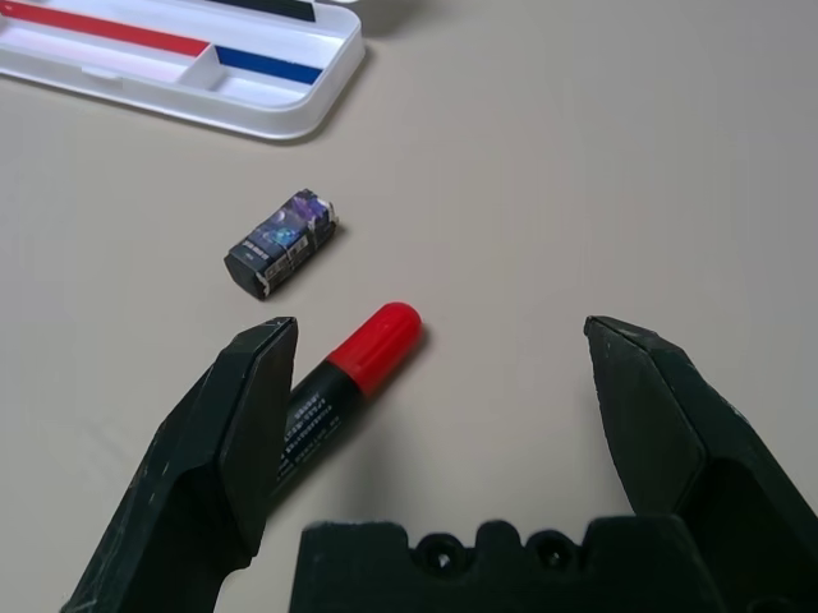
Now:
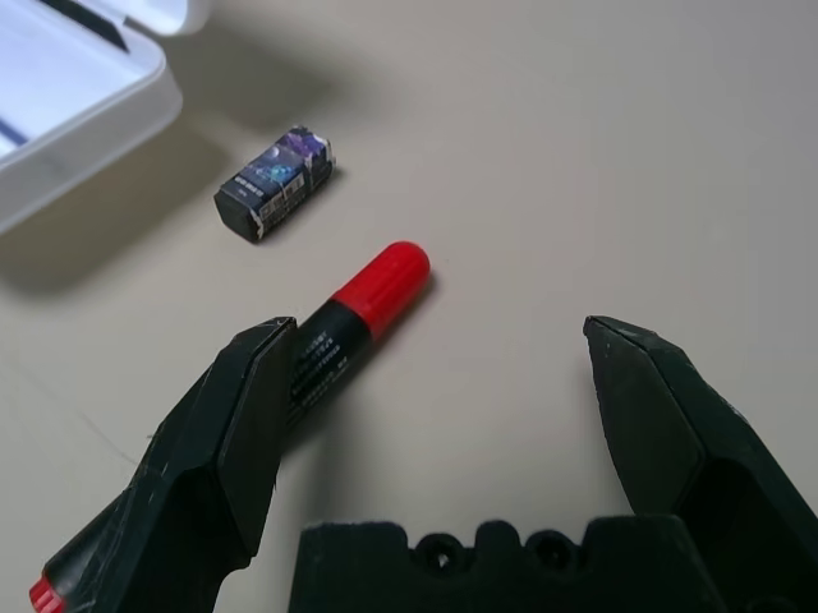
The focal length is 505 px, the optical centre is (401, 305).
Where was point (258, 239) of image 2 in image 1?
[265, 296]
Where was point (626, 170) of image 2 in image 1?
[620, 225]
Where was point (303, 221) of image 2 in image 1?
[307, 278]
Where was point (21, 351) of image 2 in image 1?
[49, 402]
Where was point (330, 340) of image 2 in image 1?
[322, 400]
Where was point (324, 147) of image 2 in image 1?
[326, 209]
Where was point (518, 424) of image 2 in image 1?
[501, 481]
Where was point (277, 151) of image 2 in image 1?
[283, 214]
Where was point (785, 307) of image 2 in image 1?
[775, 365]
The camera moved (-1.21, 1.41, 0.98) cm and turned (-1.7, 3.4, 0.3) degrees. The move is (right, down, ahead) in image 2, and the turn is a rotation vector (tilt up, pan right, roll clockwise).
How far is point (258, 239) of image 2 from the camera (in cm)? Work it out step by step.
Same point in image 1: (265, 296)
Lens distortion: small
Corrected for the turn = (265, 296) rotated by (1.7, -3.4, -0.3) degrees = (232, 282)
Disparity in y = 282 − 239 = 43 px
Pixels from centre = 282 − 305 = -23 px
Depth = (focal length × move down − pixels from centre × move ahead) / disparity = (505 × 1.41 − (-23) × 0.98) / 43 = (712.05 − (-22.54)) / 43 = 734.59 / 43 = 17.1 cm
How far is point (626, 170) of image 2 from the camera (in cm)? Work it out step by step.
Same point in image 1: (620, 225)
Lens distortion: small
Corrected for the turn = (620, 225) rotated by (1.7, -3.4, -0.3) degrees = (586, 211)
Disparity in y = 211 − 170 = 41 px
Pixels from centre = 211 − 305 = -94 px
Depth = (focal length × move down − pixels from centre × move ahead) / disparity = (505 × 1.41 − (-94) × 0.98) / 41 = (712.05 − (-92.12)) / 41 = 804.17 / 41 = 19.6 cm
